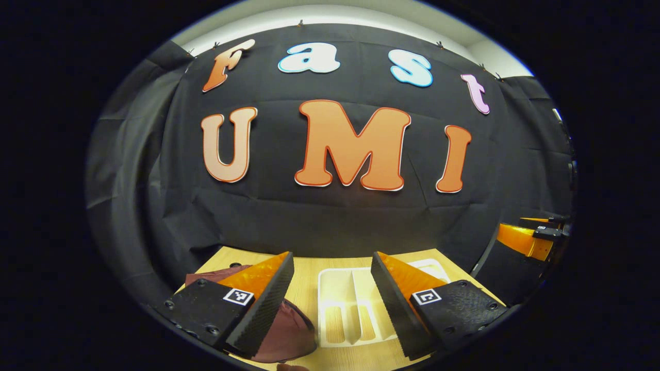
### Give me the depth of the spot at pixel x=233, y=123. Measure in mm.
Somewhere near 444 mm.

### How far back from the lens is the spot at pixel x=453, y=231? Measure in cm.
Looks like 60.5 cm.

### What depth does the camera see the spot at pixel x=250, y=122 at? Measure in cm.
Its depth is about 45.0 cm.

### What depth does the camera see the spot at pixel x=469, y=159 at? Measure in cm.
Depth: 45.7 cm.

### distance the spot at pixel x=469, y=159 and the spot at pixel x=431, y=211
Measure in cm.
About 28.4 cm, straight-line.

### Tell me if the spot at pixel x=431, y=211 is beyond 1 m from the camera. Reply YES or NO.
NO

